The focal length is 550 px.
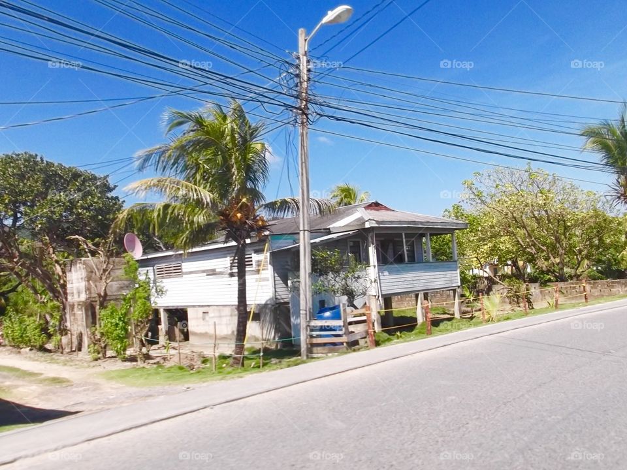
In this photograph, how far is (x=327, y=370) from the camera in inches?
440

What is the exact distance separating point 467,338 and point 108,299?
13193mm

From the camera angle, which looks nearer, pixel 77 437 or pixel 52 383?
pixel 77 437

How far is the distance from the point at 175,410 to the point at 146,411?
19.9 inches

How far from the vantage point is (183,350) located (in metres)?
20.9

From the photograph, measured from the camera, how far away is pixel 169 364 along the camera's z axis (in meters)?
17.2

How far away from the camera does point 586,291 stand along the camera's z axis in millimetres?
25391

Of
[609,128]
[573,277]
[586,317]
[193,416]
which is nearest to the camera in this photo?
[193,416]

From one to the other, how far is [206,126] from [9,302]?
59.8 ft

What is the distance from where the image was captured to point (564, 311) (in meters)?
21.0

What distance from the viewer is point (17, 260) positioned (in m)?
21.3

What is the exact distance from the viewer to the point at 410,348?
44.5ft

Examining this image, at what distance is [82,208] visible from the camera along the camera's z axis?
2748 centimetres

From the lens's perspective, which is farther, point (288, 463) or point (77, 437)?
point (77, 437)

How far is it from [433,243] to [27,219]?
23.0 metres

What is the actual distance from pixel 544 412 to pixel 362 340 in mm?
9460

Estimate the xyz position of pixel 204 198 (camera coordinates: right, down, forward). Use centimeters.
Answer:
(-284, -96, 1434)

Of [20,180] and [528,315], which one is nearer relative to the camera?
[528,315]

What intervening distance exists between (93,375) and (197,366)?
9.44 feet

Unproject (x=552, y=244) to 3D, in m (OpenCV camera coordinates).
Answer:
(13.51, 0.54, 31.30)

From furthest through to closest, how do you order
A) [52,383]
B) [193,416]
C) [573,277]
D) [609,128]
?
[573,277], [609,128], [52,383], [193,416]

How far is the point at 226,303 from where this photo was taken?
21219 millimetres

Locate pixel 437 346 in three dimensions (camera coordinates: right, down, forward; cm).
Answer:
(304, 272, 1352)
